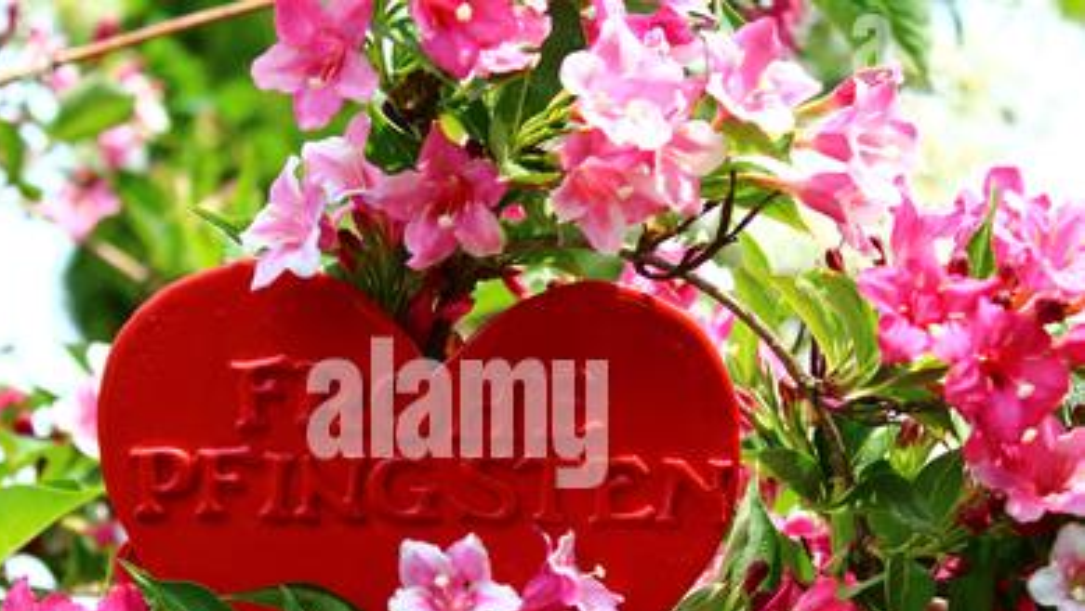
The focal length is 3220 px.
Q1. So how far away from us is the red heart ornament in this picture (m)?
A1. 0.896 meters

